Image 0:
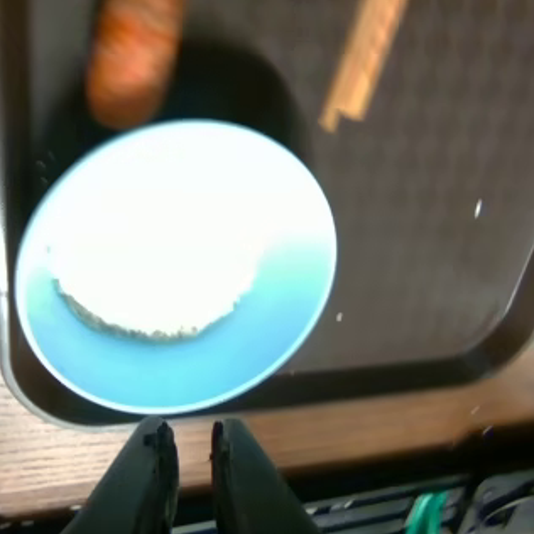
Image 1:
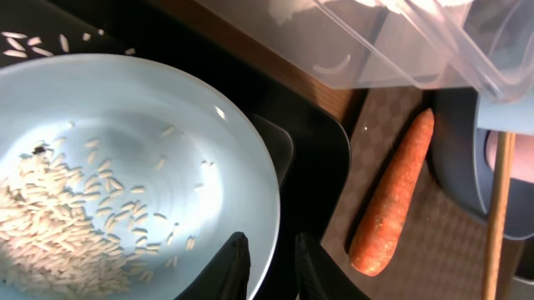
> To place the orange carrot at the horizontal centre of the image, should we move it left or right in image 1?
Left
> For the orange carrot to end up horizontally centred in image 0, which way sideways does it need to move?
Right
